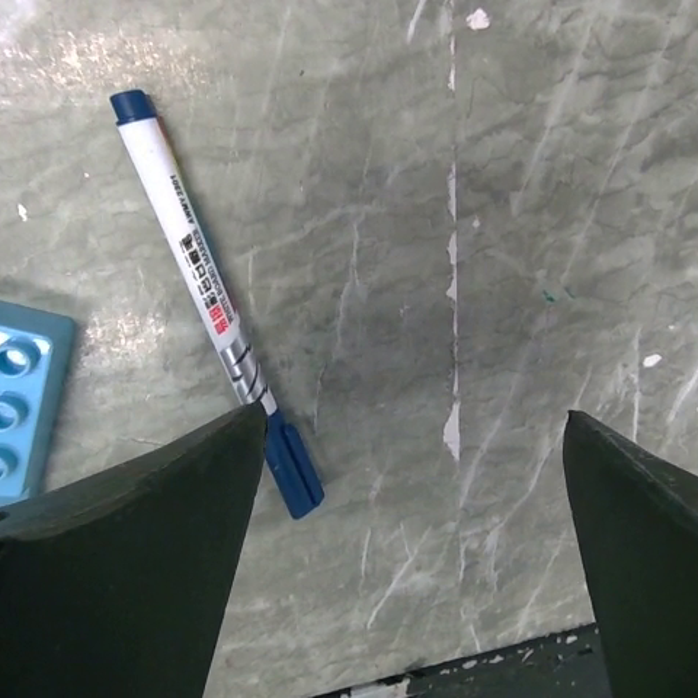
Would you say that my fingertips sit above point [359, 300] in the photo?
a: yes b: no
b

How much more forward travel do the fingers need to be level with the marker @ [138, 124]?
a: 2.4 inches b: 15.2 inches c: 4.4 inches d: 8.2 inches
a

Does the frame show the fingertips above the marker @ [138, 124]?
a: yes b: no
b

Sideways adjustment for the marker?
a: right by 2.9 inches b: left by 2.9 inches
b

